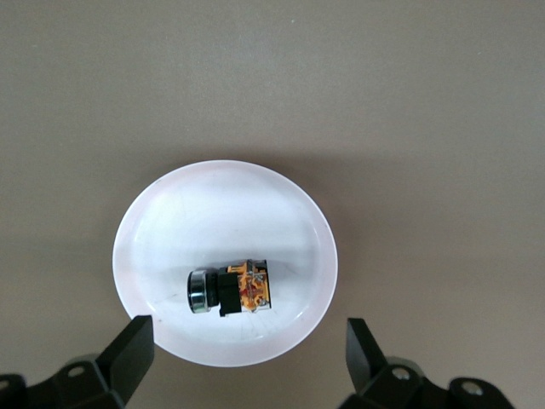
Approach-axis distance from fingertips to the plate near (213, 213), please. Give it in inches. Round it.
5 in

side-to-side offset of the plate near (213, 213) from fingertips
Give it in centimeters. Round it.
Left by 4 cm

